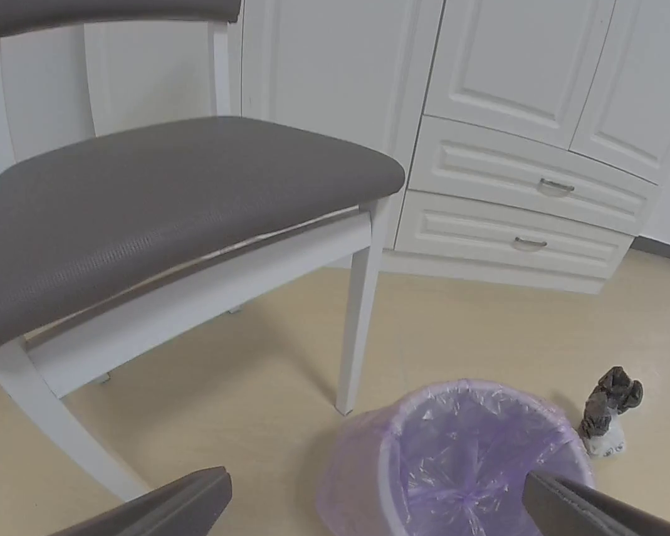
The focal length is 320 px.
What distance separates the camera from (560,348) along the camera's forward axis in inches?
28.31

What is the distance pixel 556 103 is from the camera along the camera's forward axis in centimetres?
64.0

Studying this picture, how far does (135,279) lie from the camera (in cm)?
16.4

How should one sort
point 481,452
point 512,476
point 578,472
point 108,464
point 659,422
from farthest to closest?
point 659,422 > point 481,452 > point 512,476 > point 578,472 > point 108,464

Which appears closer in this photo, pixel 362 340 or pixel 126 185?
pixel 126 185

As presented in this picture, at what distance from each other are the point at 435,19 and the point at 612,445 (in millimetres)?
939

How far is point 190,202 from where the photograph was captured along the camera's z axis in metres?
0.201

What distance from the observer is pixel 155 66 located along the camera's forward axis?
63.0cm

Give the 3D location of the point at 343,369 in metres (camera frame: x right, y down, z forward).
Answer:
(0.012, 0.157, 0.490)

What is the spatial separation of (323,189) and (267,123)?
0.813 ft

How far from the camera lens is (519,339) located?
2.437 feet

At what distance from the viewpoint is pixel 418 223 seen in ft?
2.772

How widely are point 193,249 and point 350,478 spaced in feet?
0.843

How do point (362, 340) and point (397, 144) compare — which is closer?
point (362, 340)

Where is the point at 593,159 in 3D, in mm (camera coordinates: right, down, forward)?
(674, -316, 695)

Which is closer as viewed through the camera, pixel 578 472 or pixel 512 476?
pixel 578 472

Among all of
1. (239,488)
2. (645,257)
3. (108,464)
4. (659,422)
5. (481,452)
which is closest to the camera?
(108,464)

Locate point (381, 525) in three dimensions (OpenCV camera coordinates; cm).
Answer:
(3.4, 21.2, 21.5)

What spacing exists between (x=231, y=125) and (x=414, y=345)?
0.567 meters

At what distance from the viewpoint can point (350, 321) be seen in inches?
17.13

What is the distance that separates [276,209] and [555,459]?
37.1 cm

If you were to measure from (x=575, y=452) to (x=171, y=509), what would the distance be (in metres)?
0.377

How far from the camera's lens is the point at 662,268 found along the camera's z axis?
1286 mm
